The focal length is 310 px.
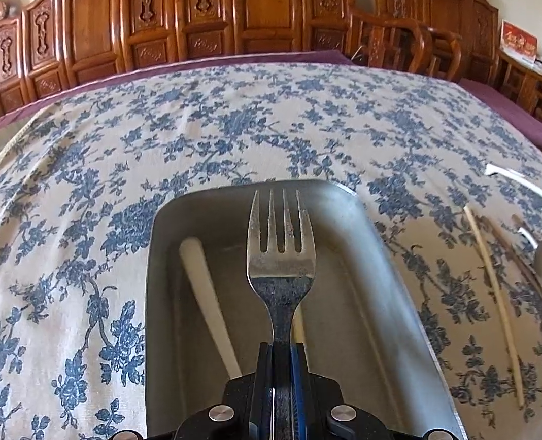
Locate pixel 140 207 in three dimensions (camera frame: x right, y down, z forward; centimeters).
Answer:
(-11.6, -1.5, 26.2)

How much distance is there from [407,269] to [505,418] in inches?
5.15

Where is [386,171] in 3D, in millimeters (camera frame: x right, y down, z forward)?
(118, -53, 306)

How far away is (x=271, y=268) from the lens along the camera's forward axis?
12.2 cm

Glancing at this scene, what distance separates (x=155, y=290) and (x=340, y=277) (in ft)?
0.393

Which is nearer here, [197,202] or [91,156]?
[197,202]

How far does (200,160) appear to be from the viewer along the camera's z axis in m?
0.313

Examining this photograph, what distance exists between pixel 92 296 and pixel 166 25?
3.949 ft

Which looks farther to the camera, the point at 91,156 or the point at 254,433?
the point at 91,156

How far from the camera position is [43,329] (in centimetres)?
17.0

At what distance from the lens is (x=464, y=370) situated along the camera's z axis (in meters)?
0.153

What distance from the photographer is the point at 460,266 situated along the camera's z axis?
0.708 feet

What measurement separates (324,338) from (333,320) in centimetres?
1.4

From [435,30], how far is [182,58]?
908 mm

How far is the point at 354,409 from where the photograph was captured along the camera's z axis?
0.071 m

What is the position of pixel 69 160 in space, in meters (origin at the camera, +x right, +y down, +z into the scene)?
(-0.258, -0.088, 0.339)

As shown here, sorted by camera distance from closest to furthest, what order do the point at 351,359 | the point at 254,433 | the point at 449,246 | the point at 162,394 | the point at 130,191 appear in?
the point at 254,433, the point at 162,394, the point at 351,359, the point at 449,246, the point at 130,191

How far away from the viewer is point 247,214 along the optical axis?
0.204 meters

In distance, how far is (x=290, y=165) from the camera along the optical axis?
30.6cm

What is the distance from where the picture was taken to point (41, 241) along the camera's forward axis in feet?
0.770

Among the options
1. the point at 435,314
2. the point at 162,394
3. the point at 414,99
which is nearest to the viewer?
the point at 162,394

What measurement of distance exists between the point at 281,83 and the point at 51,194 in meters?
0.387

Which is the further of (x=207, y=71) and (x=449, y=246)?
(x=207, y=71)
